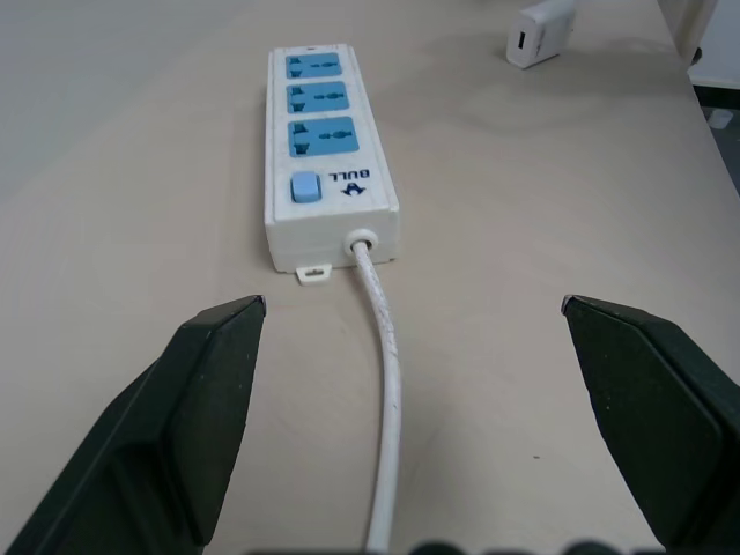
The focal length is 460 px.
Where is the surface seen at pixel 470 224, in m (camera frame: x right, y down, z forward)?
(0.049, -0.027, 0.225)

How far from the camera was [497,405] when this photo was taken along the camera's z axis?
16.2cm

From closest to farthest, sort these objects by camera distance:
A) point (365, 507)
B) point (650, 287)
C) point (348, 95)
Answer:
point (365, 507)
point (650, 287)
point (348, 95)

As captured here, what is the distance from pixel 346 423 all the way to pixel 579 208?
0.160 meters

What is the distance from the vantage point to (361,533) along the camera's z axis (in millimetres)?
136

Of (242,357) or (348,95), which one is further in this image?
(348,95)

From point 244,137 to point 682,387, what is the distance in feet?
0.882

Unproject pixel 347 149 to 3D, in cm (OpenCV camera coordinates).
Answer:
(-1.0, -5.9, 20.9)

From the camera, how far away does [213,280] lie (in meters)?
0.206

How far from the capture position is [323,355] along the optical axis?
0.581 feet

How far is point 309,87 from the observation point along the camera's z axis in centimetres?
24.5

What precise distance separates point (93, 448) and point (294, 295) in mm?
141

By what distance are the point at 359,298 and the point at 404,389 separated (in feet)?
0.152

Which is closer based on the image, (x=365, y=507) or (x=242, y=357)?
(x=242, y=357)

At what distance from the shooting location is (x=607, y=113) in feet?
0.951

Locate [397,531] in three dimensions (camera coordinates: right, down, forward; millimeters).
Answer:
(8, 76, 137)

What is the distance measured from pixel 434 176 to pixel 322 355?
0.125 m

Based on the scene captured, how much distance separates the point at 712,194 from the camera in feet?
0.772

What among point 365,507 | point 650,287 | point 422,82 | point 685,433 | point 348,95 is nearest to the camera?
point 685,433

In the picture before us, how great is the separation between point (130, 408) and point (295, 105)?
0.667ft

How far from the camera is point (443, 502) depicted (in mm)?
142

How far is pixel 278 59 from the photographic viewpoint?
266 mm

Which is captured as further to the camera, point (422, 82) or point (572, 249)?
point (422, 82)
